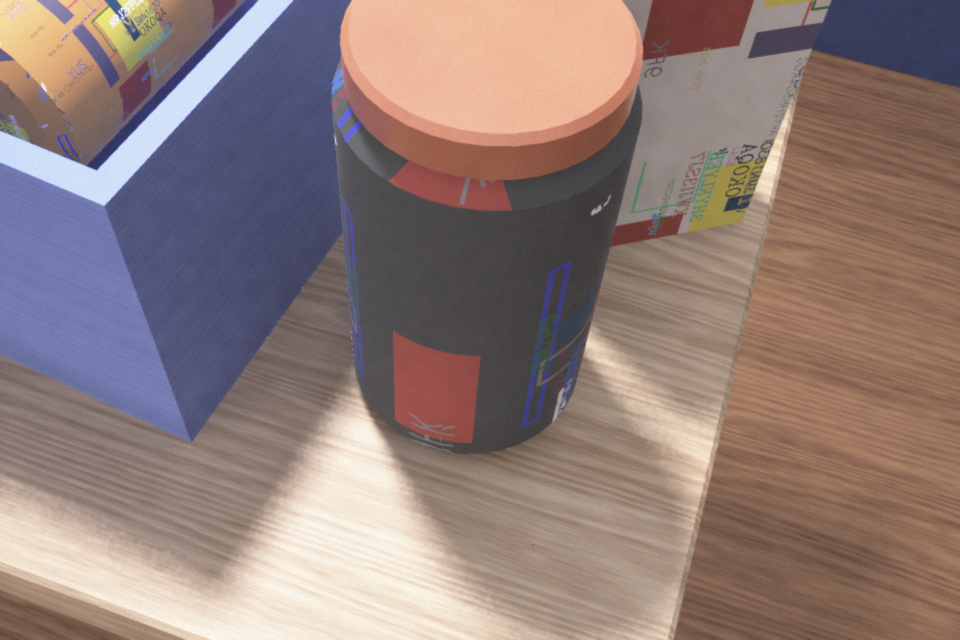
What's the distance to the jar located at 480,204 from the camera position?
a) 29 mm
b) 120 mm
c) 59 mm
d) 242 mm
d
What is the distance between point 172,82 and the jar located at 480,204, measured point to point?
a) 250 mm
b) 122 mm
a
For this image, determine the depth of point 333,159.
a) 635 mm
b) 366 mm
b
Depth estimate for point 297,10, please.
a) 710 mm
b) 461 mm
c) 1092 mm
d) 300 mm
d
